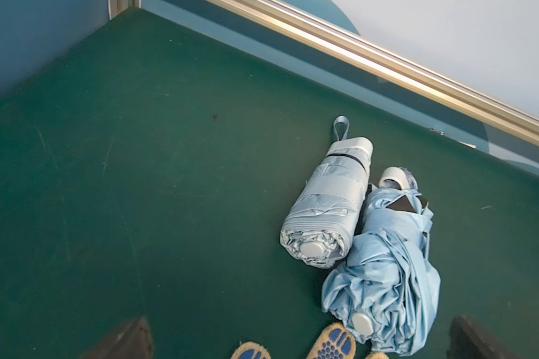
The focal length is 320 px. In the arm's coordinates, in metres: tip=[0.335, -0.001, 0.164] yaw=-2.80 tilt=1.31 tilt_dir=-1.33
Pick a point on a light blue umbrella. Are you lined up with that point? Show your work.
Light blue umbrella: at (381, 290)
Where the gripper would land, going straight down: below the image
Error right in the image ≈ 0.104 m
Error up in the image ≈ 0.068 m
Image right, in the arm's axes = (cos(yaw), sin(yaw)) = (cos(-2.80), sin(-2.80)) = (-0.942, -0.335)
Image up, in the arm's axes = (-sin(yaw), cos(yaw)) = (0.335, -0.942)
Move = error right × image right + error up × image up = 0.104 × (-0.942, -0.335) + 0.068 × (0.335, -0.942) = (-0.075, -0.099) m
Target = tip + move = (0.335, -0.001) + (-0.075, -0.099) = (0.260, -0.100) m
Length of the move = √((-0.075)² + (-0.099)²) = 0.124 m
Lined up (within 0.02 m)? 0.124 ≥ 0.02, so no
